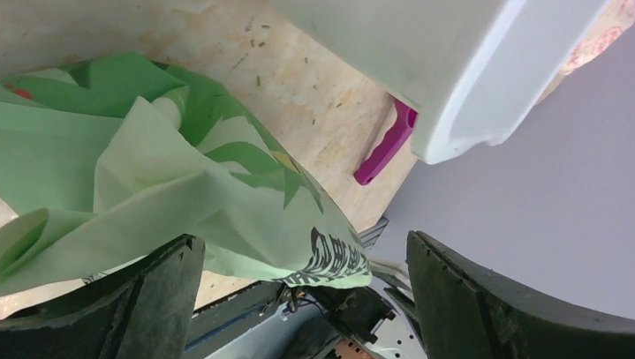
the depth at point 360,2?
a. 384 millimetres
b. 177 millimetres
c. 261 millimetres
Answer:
b. 177 millimetres
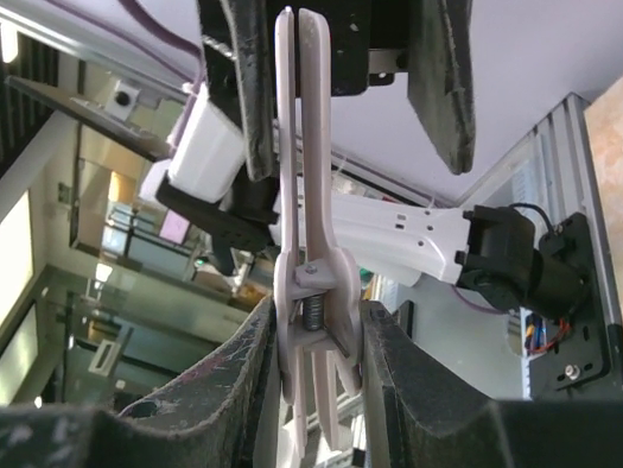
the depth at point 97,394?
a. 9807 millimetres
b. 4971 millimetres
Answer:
b. 4971 millimetres
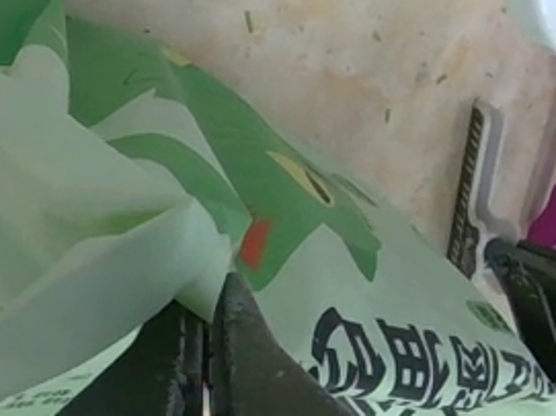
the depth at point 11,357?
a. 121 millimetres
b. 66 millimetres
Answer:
a. 121 millimetres
